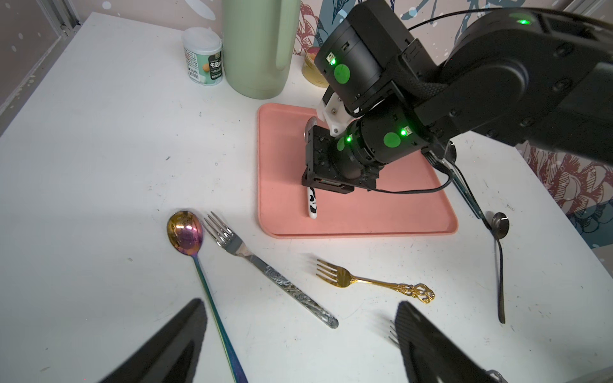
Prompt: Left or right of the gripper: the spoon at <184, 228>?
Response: left

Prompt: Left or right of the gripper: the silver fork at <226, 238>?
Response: left

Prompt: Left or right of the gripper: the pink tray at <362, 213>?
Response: right

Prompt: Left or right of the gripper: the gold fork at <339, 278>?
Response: right

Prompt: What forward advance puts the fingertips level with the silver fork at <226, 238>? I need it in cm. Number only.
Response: 17.4

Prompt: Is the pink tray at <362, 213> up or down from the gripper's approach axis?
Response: down

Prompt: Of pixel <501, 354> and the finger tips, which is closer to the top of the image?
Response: the finger tips

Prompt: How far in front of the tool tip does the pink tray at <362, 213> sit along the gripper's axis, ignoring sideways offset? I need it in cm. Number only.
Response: 25.6

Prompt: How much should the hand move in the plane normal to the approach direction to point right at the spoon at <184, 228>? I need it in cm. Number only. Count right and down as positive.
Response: (-14.9, 7.7)

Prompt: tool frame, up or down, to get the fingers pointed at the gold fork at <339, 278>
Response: down

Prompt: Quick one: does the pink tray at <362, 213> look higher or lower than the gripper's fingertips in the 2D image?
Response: higher

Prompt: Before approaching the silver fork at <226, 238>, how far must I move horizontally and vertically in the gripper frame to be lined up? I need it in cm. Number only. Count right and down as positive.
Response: (-10.5, 10.6)

